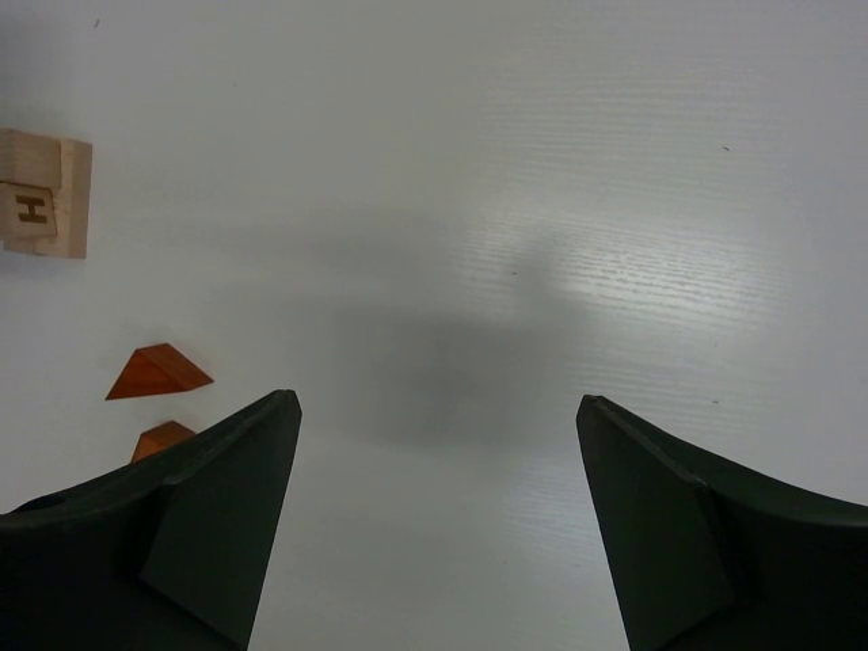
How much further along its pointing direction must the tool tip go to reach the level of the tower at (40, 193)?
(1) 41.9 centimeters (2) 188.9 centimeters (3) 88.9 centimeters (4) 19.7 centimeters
4
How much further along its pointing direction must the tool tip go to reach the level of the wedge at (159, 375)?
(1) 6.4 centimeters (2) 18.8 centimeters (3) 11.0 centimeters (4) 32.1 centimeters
3
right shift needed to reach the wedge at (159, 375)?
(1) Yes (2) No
2
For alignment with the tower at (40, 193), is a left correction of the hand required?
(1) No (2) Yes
2
